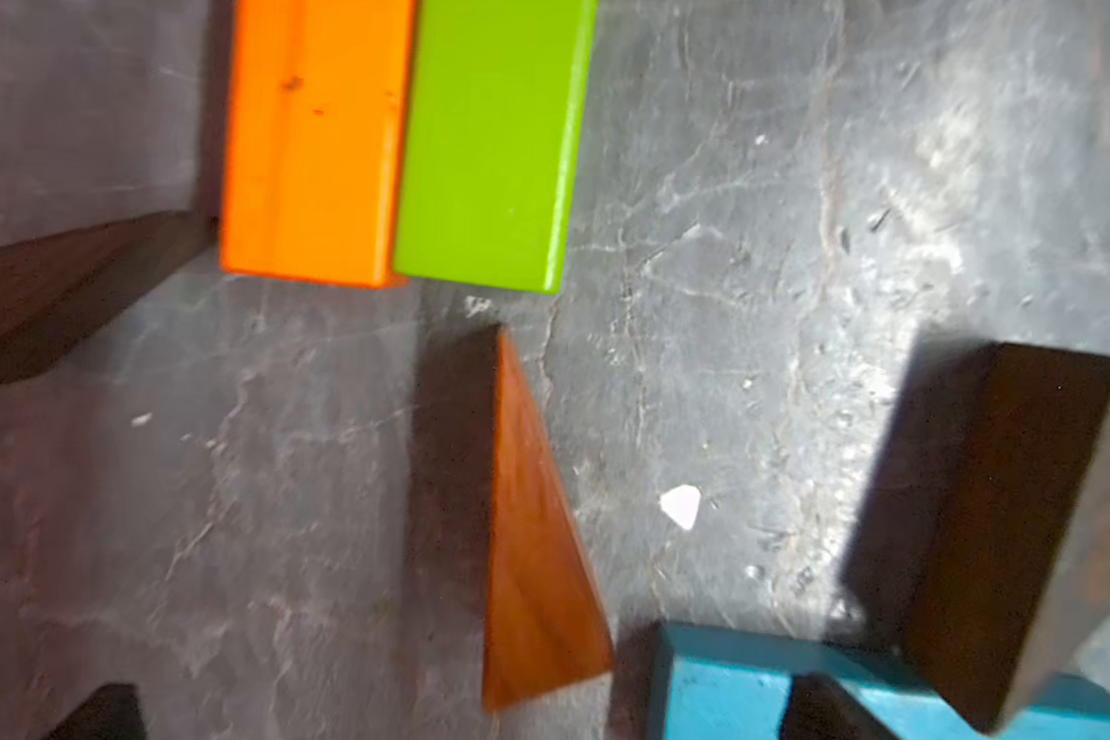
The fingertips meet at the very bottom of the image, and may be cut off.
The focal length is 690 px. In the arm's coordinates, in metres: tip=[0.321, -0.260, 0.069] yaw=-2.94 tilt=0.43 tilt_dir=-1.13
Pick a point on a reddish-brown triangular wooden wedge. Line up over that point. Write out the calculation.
Reddish-brown triangular wooden wedge: at (534, 554)
Where the gripper would land: (480, 621)
Offset right in the picture ≈ 0.009 m
Offset up in the picture ≈ 0.011 m
Picture right, in the arm's axes = (cos(yaw), sin(yaw)) = (cos(-2.94), sin(-2.94)) = (-0.980, -0.200)
Picture up, in the arm's axes = (-sin(yaw), cos(yaw)) = (0.200, -0.980)
Move = offset right × picture right + offset up × picture up = 0.009 × (-0.980, -0.200) + 0.011 × (0.200, -0.980) = (-0.007, -0.013) m
New position = tip + move = (0.321, -0.260) + (-0.007, -0.013) = (0.314, -0.273) m
Distance to move = √((-0.007)² + (-0.013)²) = 0.015 m
Lined up before the move (within 0.02 m)? 0.015 < 0.02, so yes
